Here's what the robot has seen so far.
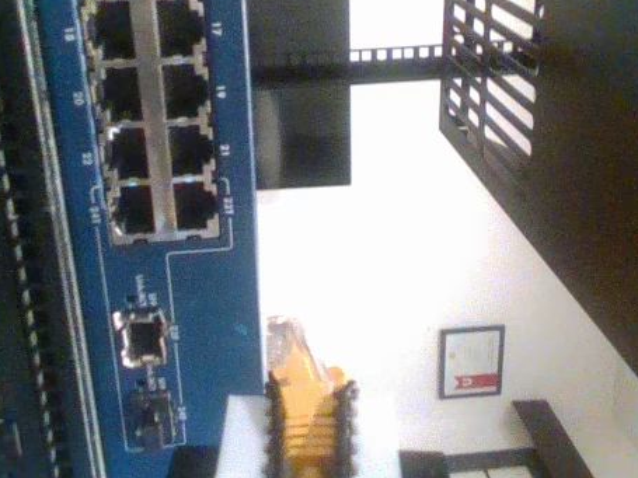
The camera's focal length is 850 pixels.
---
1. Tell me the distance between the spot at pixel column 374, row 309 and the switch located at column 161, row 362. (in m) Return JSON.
{"estimate_m": 1.99}
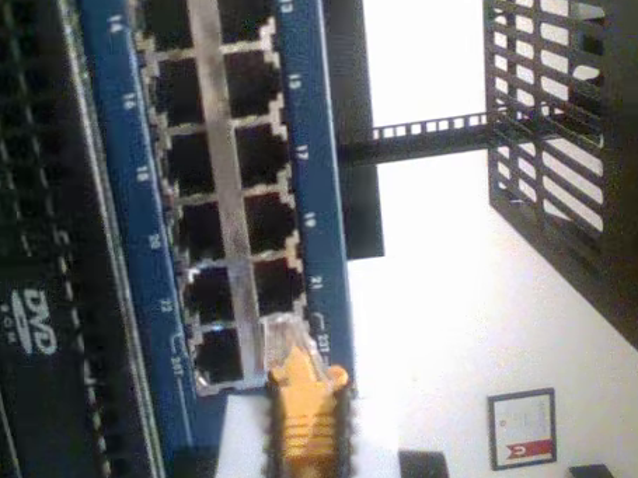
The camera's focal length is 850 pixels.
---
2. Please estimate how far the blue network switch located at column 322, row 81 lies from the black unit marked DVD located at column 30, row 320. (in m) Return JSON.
{"estimate_m": 0.07}
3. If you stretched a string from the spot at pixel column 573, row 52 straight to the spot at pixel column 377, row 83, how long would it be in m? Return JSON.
{"estimate_m": 1.64}
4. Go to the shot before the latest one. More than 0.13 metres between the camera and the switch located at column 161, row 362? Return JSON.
{"estimate": true}
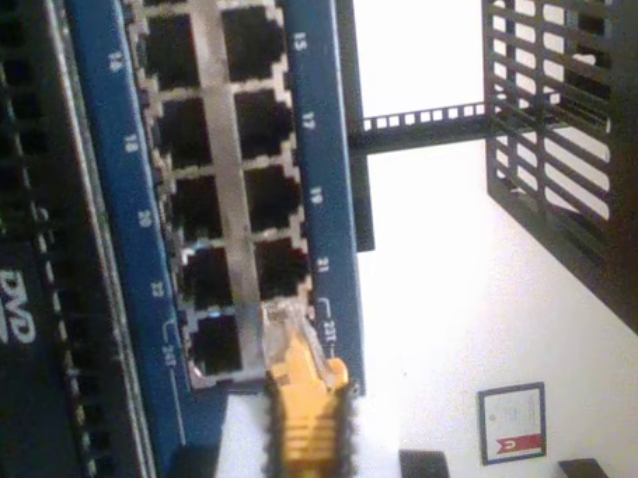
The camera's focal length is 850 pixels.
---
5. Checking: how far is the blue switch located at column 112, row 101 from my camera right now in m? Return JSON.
{"estimate_m": 0.14}
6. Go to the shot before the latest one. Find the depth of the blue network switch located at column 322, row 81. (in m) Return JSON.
{"estimate_m": 0.16}
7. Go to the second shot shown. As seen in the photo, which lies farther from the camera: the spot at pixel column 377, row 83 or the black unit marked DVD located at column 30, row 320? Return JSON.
{"estimate": "spot at pixel column 377, row 83"}
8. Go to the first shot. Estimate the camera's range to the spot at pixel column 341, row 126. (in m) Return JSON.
{"estimate_m": 2.00}
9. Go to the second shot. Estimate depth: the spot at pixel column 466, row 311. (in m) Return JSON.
{"estimate_m": 2.11}
